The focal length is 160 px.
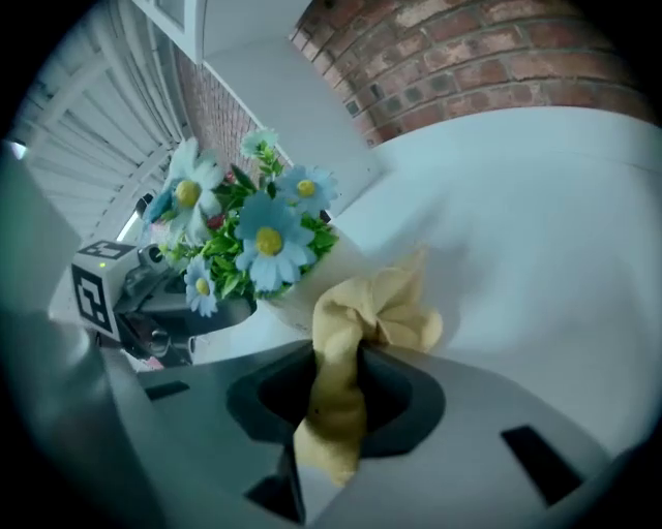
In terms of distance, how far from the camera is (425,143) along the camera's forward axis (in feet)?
0.912

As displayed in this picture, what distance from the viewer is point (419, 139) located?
11.12 inches

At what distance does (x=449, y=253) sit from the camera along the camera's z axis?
0.473ft

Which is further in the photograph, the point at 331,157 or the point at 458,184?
the point at 331,157

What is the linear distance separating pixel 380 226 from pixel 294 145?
0.826 ft

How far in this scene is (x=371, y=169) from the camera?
0.408 meters

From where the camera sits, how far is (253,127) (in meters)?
0.704

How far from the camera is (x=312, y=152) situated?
0.306 metres

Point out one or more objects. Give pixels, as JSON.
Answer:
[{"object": "white flower pot", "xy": [301, 294]}, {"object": "bunched yellow cloth", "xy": [383, 310]}]

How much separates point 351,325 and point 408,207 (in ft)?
0.737

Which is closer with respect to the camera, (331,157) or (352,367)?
(352,367)

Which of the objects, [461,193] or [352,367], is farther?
[461,193]

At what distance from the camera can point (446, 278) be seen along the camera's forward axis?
0.429ft

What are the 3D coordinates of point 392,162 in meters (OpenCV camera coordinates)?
(0.156, -0.279, 0.377)

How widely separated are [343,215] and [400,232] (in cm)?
17.9

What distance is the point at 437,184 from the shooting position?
0.770ft

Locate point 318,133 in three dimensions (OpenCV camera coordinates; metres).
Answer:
(-0.043, -0.301, 0.301)

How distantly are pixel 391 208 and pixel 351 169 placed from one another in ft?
0.620
